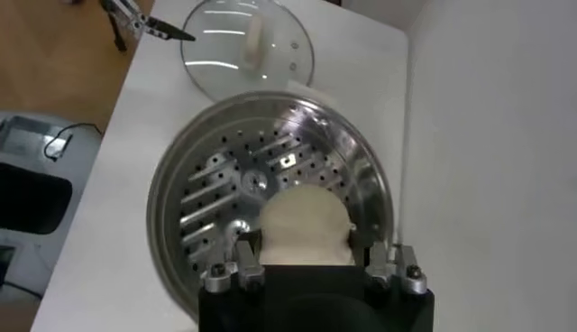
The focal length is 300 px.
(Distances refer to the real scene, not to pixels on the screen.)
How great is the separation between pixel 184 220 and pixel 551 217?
0.45 meters

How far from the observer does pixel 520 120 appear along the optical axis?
1.368ft

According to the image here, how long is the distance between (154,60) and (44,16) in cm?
114.7

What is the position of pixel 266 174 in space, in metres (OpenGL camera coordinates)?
(-0.036, -0.010, -0.421)

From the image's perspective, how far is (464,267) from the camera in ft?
1.46

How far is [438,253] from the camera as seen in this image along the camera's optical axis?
1.658ft

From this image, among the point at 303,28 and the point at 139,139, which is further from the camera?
the point at 303,28

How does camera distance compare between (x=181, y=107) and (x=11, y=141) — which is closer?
(x=181, y=107)

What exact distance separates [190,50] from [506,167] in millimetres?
595

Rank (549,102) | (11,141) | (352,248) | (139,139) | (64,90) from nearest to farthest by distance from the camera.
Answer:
(352,248), (549,102), (139,139), (11,141), (64,90)

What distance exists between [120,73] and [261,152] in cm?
118.4

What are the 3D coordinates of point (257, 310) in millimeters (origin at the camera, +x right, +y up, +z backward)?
(-15, -63, -130)

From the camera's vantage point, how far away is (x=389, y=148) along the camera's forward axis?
65.5 cm

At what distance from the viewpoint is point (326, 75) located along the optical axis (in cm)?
66.0

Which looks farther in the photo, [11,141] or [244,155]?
[11,141]

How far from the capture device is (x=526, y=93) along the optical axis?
42.0 cm

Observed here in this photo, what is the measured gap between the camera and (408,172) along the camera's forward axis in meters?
0.64

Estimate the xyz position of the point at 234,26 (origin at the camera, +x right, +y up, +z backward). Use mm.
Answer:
(-124, 305, -638)

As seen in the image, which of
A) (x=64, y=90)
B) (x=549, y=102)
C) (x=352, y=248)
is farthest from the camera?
(x=64, y=90)

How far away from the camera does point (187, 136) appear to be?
0.35 m

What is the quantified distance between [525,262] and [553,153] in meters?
0.14

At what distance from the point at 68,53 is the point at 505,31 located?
154.8 cm

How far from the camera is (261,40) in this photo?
607 mm
